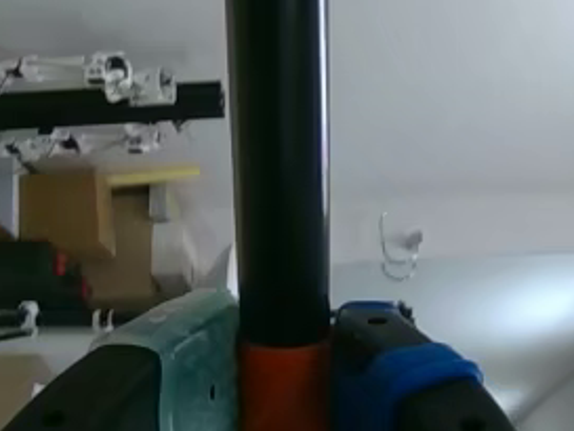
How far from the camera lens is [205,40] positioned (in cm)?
195.1

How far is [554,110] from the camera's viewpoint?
219.6cm

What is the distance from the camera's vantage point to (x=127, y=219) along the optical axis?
99.56 inches

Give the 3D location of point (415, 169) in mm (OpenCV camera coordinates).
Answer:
(394, -139, 2524)

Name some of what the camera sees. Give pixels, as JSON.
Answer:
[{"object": "rod", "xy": [272, 57]}]

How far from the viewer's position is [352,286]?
2631 mm

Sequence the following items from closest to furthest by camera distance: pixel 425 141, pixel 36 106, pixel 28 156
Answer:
pixel 36 106
pixel 28 156
pixel 425 141

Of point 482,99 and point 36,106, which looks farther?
point 482,99

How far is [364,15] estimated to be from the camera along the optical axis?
6.198ft

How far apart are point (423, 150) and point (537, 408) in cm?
86.8

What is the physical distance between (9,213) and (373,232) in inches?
43.21

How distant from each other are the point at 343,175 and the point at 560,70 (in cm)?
78.0

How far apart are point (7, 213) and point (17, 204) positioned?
0.07 m

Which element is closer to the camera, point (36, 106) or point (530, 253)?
point (36, 106)

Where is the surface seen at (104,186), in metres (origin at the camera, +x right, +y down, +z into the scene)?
(-0.511, -0.078, 2.400)

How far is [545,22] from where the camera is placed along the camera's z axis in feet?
6.14

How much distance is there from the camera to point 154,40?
1960 millimetres

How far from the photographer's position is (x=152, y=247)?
8.234 ft
